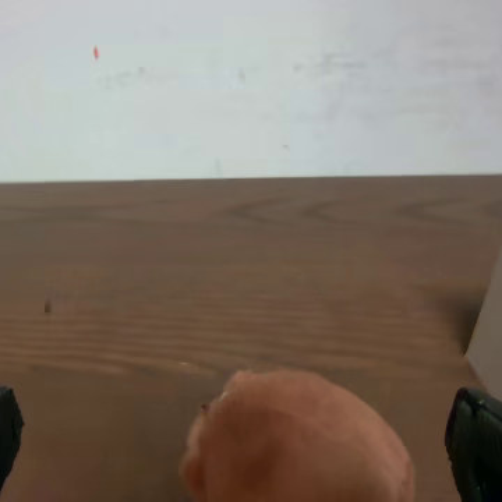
- To back off from the brown plush toy, should the gripper slide right or left?
A. right
B. left
- B. left
- Hey, if I nudge the gripper 2.7 cm forward, are the fingertips going to end up past the brown plush toy?
A. No
B. Yes
- A. No
- Which vertical image direction gets the gripper out of the way of the brown plush toy?
A. up
B. down
- A. up
